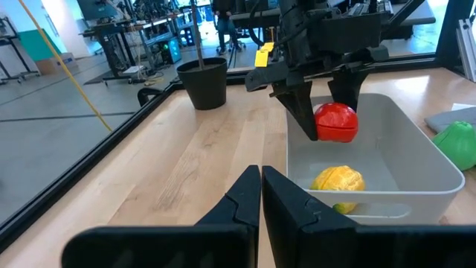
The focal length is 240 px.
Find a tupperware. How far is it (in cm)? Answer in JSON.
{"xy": [387, 185], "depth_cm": 28.3}
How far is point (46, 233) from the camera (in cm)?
30.5
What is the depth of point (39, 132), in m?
2.81
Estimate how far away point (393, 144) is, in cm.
29.6
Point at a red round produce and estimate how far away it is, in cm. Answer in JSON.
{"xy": [336, 122], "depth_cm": 28.5}
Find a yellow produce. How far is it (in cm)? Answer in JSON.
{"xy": [338, 181], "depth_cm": 25.2}
